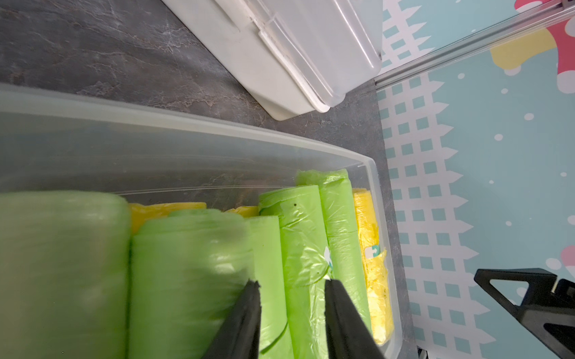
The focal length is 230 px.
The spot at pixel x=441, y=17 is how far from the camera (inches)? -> It's about 19.0 inches away.
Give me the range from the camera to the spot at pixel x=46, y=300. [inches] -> 2.5 inches, roughly.
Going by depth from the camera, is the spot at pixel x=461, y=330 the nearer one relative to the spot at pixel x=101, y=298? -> no
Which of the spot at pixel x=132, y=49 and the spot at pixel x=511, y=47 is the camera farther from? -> The spot at pixel x=511, y=47.
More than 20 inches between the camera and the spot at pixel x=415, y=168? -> yes
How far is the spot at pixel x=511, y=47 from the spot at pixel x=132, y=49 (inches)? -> Around 29.8 inches.
